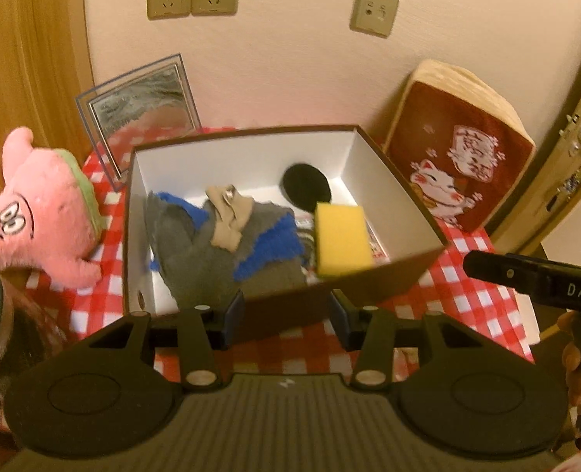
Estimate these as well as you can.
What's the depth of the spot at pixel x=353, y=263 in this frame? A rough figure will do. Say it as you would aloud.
thirty-six centimetres
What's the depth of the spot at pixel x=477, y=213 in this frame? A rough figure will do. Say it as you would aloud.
forty-four centimetres
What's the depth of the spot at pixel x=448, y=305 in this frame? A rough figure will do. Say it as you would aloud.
thirty-eight centimetres
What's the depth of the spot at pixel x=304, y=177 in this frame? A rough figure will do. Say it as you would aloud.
forty-five centimetres
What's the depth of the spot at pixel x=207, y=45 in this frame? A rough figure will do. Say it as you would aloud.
forty-four centimetres
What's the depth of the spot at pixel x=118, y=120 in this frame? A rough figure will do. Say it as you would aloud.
thirty-eight centimetres
